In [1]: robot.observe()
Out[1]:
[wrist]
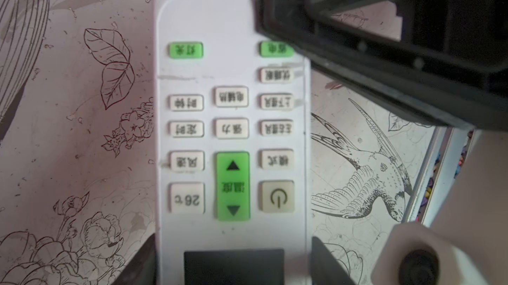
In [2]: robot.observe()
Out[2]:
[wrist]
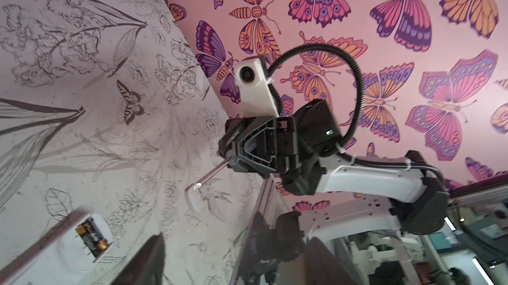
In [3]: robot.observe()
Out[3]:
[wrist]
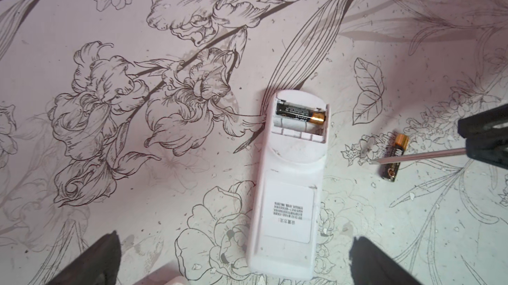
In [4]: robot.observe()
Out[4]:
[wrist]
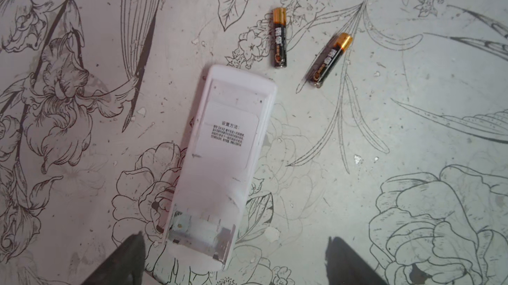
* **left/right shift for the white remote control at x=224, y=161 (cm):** left by 0.6
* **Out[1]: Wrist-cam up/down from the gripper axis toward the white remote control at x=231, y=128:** up
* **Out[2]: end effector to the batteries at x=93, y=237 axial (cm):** 15.4
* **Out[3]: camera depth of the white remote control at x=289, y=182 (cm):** 20.3
